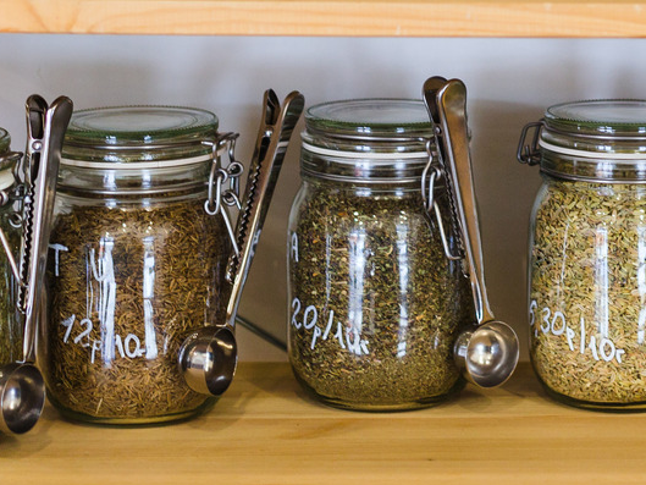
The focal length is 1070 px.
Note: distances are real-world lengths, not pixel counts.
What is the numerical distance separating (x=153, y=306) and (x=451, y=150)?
24 cm

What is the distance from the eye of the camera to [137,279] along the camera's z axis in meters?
0.75

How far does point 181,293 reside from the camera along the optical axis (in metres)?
0.76

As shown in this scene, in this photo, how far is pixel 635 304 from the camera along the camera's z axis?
2.55ft

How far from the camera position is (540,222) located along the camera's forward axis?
2.64ft

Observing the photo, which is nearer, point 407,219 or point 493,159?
point 407,219

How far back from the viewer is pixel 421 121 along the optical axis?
0.78 metres

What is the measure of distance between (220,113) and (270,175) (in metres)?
0.13

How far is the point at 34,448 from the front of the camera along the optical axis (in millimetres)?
754

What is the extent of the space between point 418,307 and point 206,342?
155 millimetres

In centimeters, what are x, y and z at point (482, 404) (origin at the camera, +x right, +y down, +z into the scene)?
(13, 13, 84)

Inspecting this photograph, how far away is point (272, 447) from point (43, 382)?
0.17m

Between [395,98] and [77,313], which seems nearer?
[77,313]

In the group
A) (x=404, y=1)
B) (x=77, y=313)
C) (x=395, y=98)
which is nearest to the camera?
(x=404, y=1)

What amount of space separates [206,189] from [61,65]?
0.70 ft

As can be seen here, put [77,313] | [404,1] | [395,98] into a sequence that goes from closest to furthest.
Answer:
[404,1], [77,313], [395,98]

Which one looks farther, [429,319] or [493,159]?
[493,159]

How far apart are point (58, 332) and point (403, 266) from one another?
10.0 inches

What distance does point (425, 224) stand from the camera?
2.55 feet

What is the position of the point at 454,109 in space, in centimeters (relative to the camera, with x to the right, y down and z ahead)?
(9, -9, 74)

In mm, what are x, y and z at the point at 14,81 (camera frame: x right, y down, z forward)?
(-263, -137, 904)

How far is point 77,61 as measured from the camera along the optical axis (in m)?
0.90

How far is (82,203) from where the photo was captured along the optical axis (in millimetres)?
757
